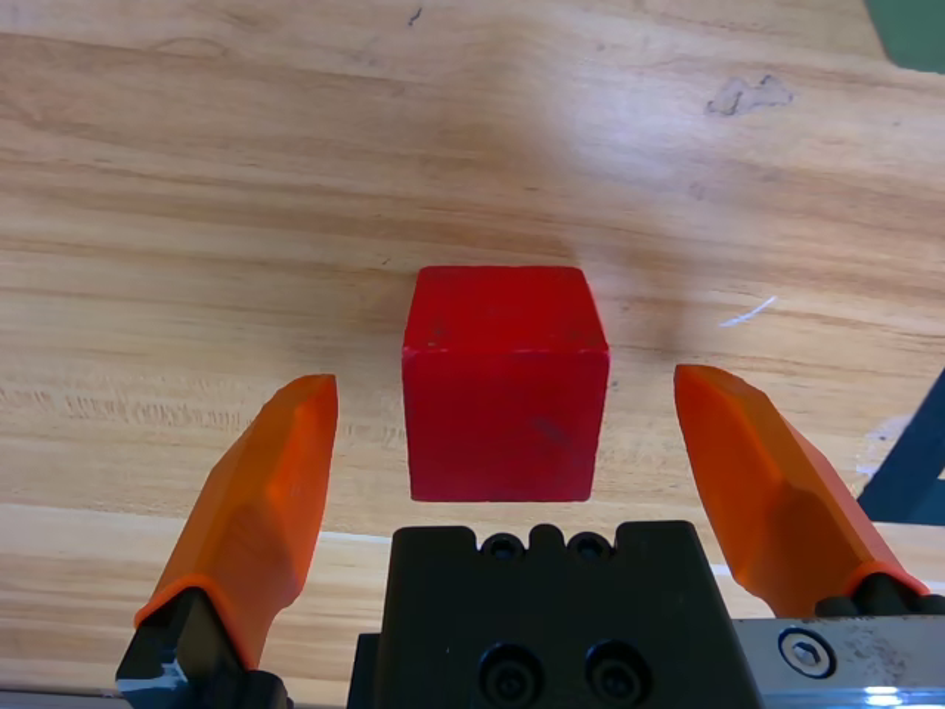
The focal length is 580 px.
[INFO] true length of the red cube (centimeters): 5
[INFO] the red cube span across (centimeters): 4
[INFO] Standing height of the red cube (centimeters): 5
